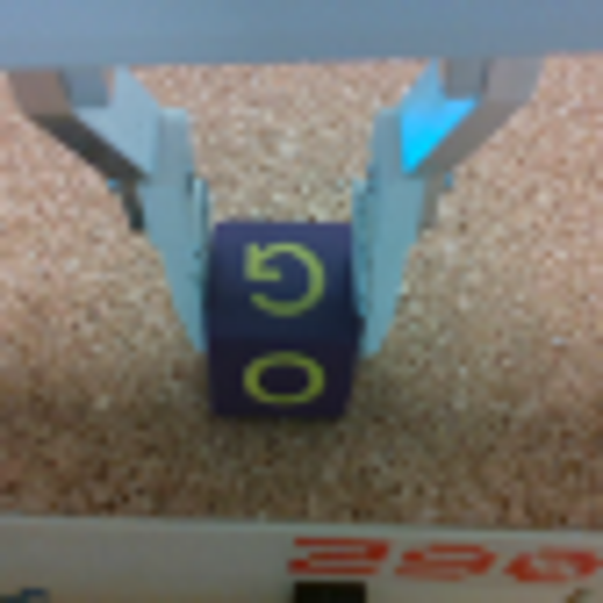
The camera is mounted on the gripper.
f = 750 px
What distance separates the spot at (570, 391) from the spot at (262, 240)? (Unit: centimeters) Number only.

9.2

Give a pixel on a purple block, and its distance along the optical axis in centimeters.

(276, 312), 17.5 centimeters

